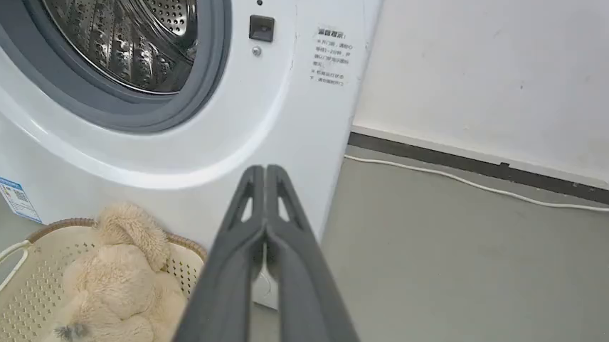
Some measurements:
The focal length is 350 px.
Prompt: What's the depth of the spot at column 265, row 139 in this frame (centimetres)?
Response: It's about 35.7 centimetres away.

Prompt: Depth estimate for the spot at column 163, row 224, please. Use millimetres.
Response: Around 504 millimetres.

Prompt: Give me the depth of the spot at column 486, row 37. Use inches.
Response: Approximately 29.3 inches.

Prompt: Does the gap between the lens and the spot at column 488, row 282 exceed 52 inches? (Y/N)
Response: N

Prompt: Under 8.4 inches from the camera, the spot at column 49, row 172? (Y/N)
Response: N

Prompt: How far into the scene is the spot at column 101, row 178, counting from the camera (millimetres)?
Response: It's roughly 472 millimetres from the lens.

